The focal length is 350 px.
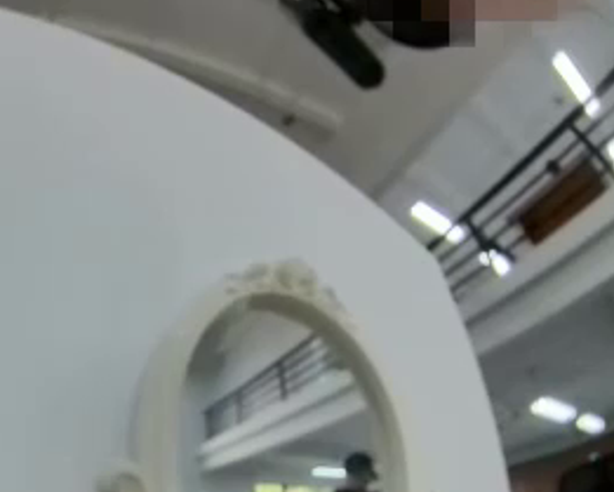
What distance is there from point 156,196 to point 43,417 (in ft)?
1.749

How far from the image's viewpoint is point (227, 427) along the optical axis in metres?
0.468

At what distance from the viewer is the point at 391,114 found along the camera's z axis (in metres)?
5.290

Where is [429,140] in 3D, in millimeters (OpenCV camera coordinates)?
(1542, -1336, 4906)

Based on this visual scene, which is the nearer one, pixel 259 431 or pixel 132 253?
pixel 259 431

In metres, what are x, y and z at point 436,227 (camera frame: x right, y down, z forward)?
(2.120, -0.362, 6.420)

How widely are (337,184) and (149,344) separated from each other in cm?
101.2

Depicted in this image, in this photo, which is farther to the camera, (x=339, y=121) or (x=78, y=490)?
(x=339, y=121)

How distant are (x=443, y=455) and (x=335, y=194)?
849mm

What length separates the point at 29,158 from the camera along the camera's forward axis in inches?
24.10

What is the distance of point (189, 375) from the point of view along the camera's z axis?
0.466 meters

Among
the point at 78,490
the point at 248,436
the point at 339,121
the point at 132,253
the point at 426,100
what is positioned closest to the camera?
the point at 78,490

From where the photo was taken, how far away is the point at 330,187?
1.312 meters

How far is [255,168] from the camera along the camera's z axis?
108.8cm

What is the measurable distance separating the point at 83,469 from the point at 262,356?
0.370 metres

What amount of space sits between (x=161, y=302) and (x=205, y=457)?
10.61 inches

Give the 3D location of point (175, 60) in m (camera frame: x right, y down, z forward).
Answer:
(-1.452, -2.467, 4.459)

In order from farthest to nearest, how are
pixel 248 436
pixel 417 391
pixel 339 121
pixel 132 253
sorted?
pixel 339 121
pixel 417 391
pixel 132 253
pixel 248 436

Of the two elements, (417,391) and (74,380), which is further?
(417,391)

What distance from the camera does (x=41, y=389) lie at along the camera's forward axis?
33.4 cm

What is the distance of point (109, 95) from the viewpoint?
3.172 ft

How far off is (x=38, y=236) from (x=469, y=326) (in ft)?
11.975

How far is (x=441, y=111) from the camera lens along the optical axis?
15.828 feet
